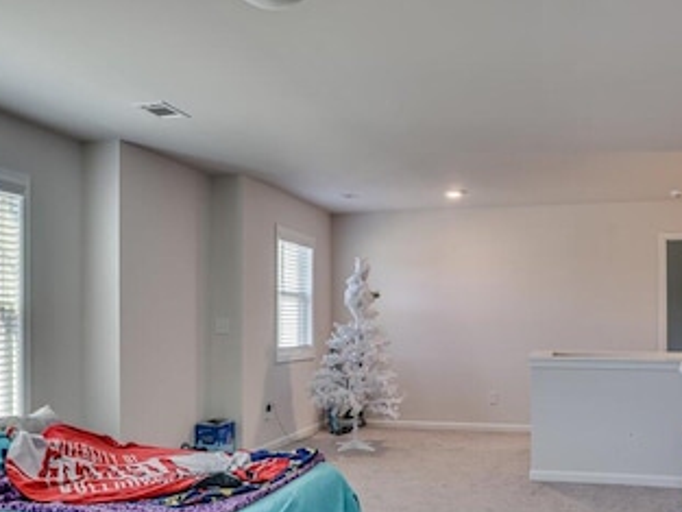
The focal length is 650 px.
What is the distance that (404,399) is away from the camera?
23.0 ft

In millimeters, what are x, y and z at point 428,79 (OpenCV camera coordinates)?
(445, -867, 3343)

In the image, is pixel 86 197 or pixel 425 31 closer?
pixel 425 31

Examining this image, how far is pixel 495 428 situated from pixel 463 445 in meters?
0.89

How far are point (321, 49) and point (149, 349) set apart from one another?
2677 millimetres

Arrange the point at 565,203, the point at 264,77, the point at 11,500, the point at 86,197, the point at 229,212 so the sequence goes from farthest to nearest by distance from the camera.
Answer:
the point at 565,203 → the point at 229,212 → the point at 86,197 → the point at 264,77 → the point at 11,500

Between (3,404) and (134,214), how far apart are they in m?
1.48

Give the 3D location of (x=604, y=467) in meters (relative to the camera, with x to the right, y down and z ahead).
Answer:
(1.89, 1.51, 4.43)

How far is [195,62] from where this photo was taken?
3201 mm

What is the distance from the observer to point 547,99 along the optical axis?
358 cm

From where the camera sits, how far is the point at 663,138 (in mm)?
4250

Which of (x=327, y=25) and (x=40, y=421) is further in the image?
(x=40, y=421)

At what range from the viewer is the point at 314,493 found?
9.30 ft

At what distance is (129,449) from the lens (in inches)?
134

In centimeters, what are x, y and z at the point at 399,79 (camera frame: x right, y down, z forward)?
(30, -87, 335)

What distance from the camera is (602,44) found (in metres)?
2.88

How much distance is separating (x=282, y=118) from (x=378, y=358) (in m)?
2.87

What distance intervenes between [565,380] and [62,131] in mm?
3793

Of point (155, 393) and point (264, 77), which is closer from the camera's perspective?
point (264, 77)

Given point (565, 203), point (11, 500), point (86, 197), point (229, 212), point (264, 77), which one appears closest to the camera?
point (11, 500)

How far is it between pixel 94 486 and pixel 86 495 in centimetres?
13

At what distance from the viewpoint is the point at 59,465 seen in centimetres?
294

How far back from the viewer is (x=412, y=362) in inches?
279
